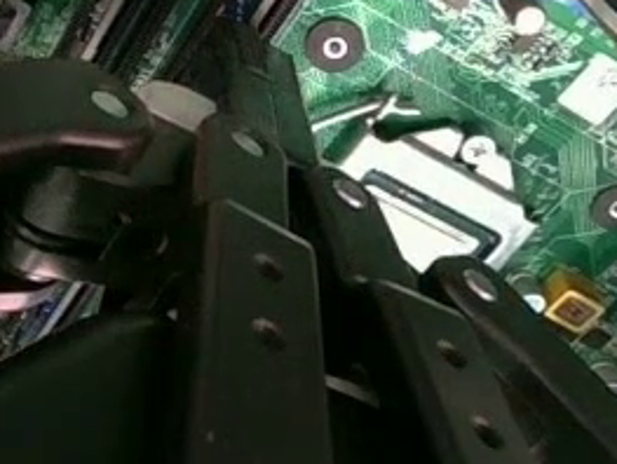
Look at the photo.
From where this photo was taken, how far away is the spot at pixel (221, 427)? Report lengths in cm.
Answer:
approx. 7.3 centimeters
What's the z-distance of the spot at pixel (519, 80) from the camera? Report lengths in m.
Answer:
approx. 0.195 meters
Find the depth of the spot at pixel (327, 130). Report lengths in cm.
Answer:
approx. 19.9 centimeters
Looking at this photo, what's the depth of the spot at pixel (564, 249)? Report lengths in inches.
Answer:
approx. 8.8 inches
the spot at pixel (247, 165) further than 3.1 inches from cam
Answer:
yes
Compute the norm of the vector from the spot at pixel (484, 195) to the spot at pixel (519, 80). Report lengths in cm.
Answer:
approx. 2.6 centimeters
